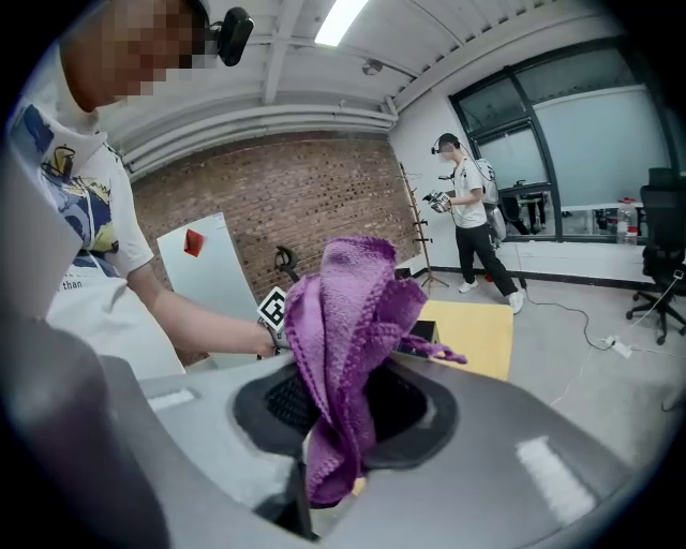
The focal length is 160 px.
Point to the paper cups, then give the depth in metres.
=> I can't spot any paper cups.
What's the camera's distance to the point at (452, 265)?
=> Roughly 2.29 metres from the viewpoint.
